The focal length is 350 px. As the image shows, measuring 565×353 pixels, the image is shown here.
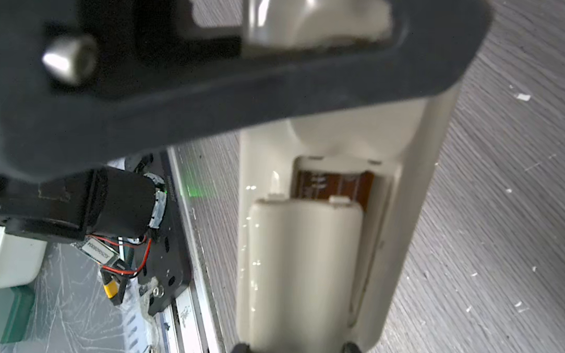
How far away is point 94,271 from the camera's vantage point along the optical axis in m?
0.44

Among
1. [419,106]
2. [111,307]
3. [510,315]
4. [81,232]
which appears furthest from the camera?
[111,307]

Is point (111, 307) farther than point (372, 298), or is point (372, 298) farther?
point (111, 307)

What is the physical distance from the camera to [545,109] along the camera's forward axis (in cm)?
16.9

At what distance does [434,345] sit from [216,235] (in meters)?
0.20

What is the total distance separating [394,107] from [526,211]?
139mm

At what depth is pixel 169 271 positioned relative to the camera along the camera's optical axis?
0.33 m

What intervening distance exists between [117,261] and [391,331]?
11.13 inches

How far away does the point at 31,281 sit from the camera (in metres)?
0.58

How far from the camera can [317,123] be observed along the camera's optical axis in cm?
7.1

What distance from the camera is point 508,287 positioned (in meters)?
0.17

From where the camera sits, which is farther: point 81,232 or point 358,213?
point 81,232

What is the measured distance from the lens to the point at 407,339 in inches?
7.51

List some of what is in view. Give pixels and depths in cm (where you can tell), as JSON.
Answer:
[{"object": "battery cover", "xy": [300, 277], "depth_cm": 8.0}, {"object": "brown strip", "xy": [332, 184]}]

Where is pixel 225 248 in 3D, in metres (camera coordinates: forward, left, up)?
(0.307, 0.049, -0.057)

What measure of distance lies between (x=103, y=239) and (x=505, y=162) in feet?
1.14

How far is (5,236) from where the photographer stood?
0.52 meters

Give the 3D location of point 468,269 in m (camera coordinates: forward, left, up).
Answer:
(0.178, -0.095, -0.044)
